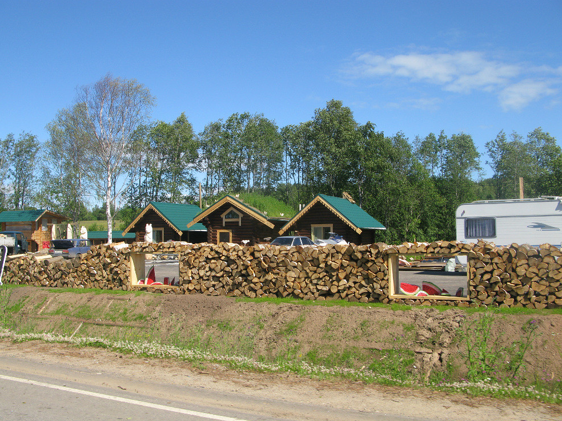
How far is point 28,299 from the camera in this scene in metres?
12.9

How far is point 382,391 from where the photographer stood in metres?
6.57

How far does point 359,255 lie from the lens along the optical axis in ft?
32.5

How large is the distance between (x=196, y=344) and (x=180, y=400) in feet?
9.55

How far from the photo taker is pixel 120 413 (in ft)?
18.4

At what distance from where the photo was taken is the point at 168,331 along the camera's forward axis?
9.96 m

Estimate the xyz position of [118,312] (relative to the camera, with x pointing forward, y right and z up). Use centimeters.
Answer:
(1111, -414, -259)

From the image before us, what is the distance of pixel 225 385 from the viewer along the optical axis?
268 inches

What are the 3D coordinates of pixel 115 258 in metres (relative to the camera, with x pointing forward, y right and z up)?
(13.01, -4.92, -1.42)

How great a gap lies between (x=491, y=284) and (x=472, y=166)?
59581 millimetres

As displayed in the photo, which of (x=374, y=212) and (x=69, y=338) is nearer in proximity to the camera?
(x=69, y=338)

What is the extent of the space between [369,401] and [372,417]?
1.89 feet

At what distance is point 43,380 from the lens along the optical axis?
7191 millimetres

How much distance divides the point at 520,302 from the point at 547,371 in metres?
2.07

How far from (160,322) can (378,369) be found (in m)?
5.31

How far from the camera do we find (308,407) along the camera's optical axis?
591 centimetres

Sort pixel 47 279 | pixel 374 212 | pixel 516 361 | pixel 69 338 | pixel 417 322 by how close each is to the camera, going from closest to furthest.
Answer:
pixel 516 361 → pixel 417 322 → pixel 69 338 → pixel 47 279 → pixel 374 212

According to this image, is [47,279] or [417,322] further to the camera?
[47,279]

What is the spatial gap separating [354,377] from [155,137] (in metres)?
54.4

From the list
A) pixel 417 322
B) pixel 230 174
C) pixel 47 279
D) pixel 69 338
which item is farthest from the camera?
pixel 230 174

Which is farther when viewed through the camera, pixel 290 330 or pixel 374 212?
pixel 374 212

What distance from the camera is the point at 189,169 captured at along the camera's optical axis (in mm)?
59265

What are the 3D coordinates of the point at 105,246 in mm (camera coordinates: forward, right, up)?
(13326, -5356, -1089)
